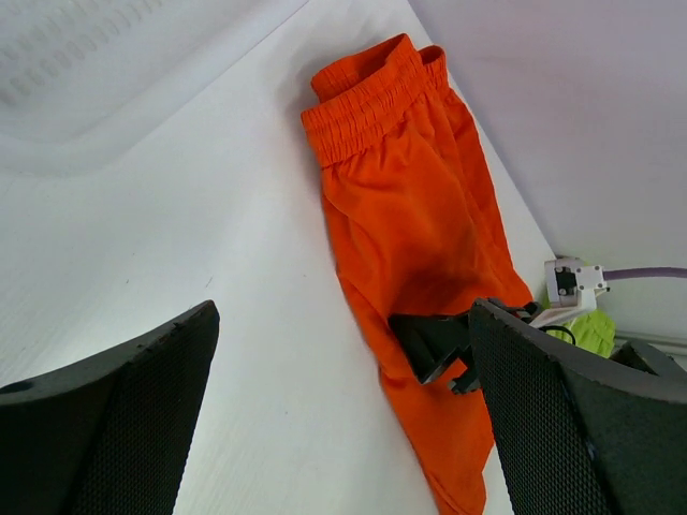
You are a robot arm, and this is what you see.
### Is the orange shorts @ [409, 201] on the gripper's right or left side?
For the orange shorts, it's right.

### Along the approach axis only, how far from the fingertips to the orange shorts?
About 20.7 cm.

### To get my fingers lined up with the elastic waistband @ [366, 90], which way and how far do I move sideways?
Approximately 1.9 cm right.

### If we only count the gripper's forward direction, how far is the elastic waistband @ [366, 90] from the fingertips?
24.9 cm in the pointing direction.

